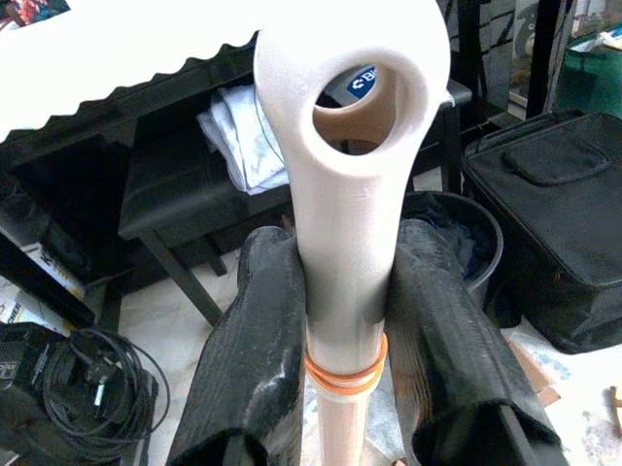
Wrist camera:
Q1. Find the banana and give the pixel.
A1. not visible

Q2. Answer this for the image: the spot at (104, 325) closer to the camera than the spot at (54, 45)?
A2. no

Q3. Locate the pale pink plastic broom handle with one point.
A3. (342, 243)

